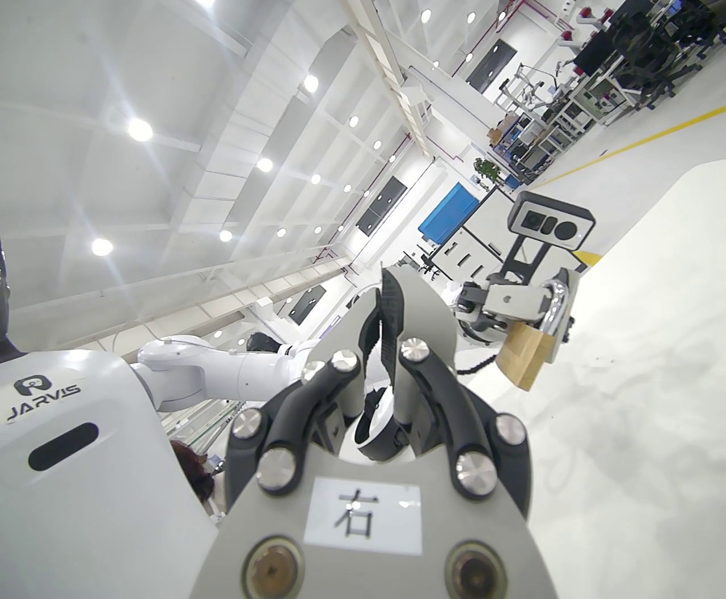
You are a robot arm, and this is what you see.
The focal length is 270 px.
- the brass padlock at [526, 354] depth value: 0.15 m
- dist point [140, 503] to point [399, 209]: 6.35 m
- depth at point [312, 236]: 6.43 m
- measured depth of point [616, 174]: 2.59 m
- lens-to-point [151, 299] distance: 3.92 m
- measured depth of point [285, 306]: 6.46 m
- distance the brass padlock at [526, 354] to point [312, 236]: 6.54 m
- depth reading for point [399, 209]: 6.22 m
